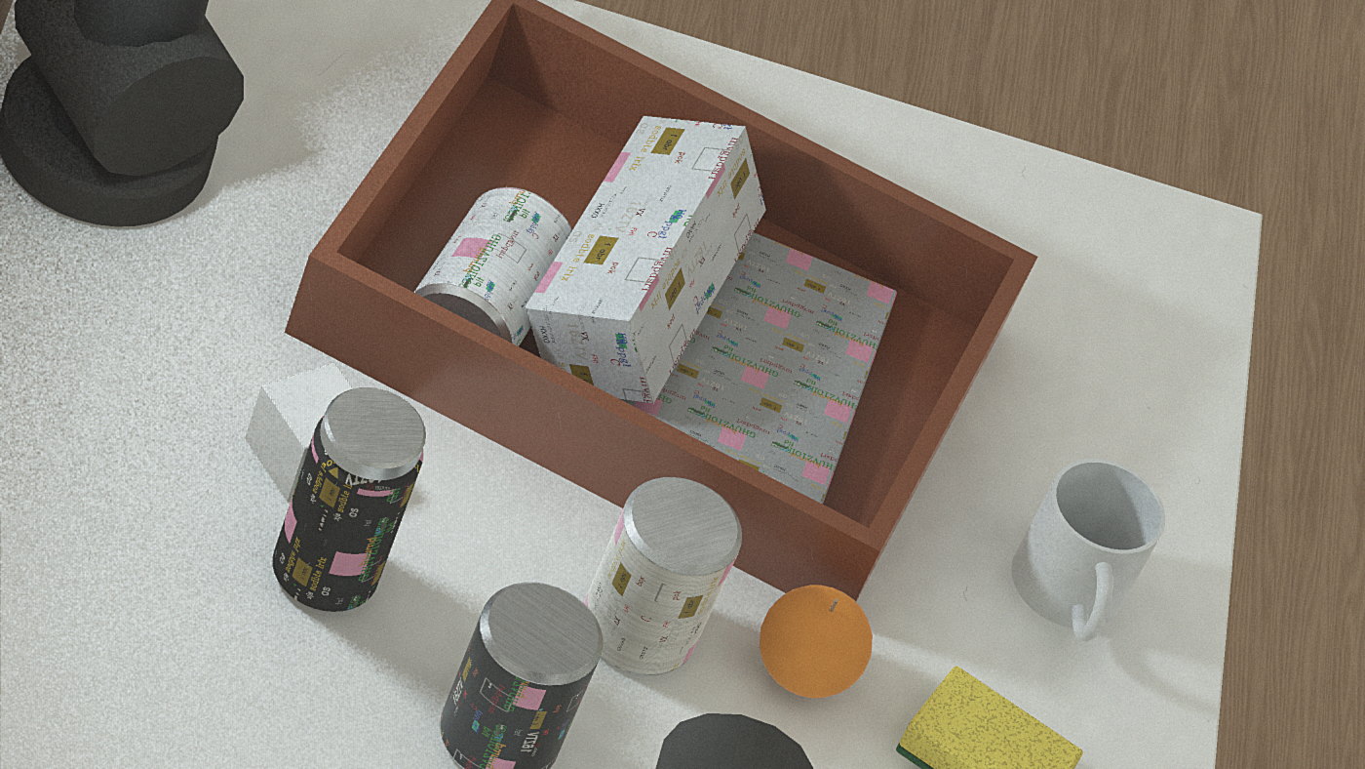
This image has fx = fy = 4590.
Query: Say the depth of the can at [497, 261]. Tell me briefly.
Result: Maybe 2.90 metres.
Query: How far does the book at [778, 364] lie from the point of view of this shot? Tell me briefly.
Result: 2.98 metres.
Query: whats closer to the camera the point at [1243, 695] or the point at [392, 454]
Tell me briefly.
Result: Pretty sure it's the point at [392, 454].
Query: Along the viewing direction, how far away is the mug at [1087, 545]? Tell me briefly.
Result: Somewhere near 2.88 metres.
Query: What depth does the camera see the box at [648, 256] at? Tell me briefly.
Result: Roughly 2.91 metres from the viewpoint.
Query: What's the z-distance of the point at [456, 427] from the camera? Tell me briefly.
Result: Maybe 2.90 metres.
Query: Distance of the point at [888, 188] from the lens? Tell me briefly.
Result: Estimated at 3.04 metres.
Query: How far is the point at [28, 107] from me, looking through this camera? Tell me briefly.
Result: Around 2.93 metres.
